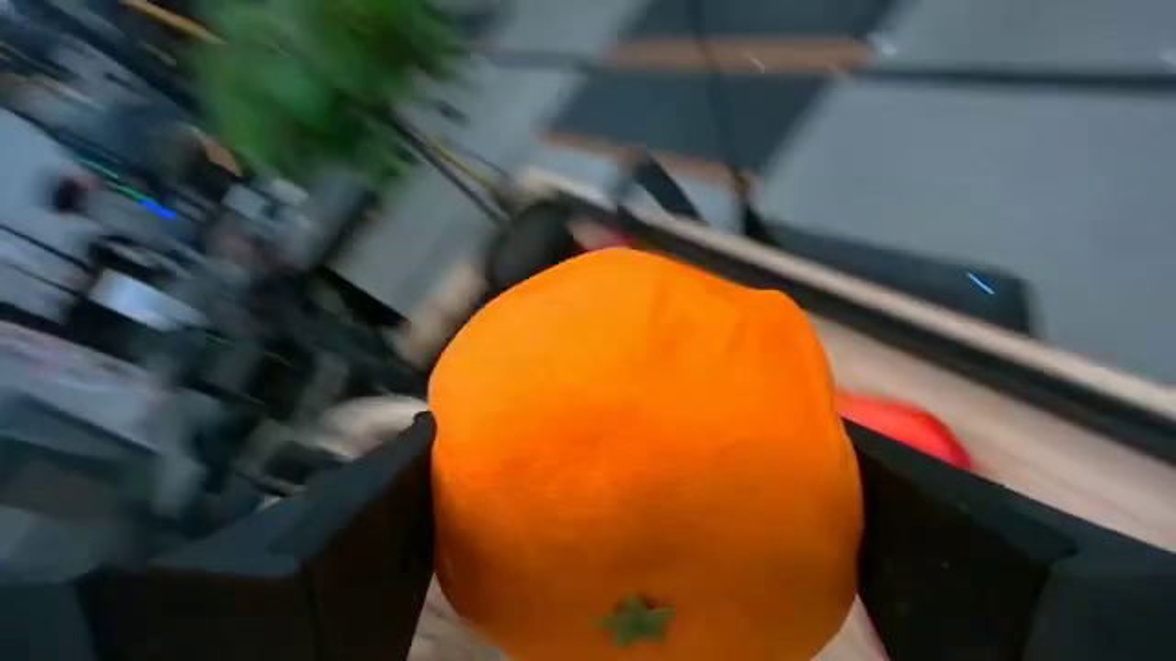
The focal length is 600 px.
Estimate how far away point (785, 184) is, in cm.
176.7
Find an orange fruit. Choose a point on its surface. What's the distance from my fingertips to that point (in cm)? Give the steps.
Where the fingertips would meet: pixel (640, 436), depth ≈ 10.9 cm
Orange fruit: pixel (647, 489), depth ≈ 7.6 cm
Ahead = object depth - fingertip depth = 7.6 - 10.9 = -3.3 cm
Right of the fingertips ≈ -0.2 cm
Down from the fingertips ≈ 0.1 cm
Straight-line distance = √(ahead² + right² + down²) = √((-3.3)² + (-0.2)² + 0.1²) = 3.3 cm
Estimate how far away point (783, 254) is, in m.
0.575
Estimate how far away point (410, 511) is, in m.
0.081
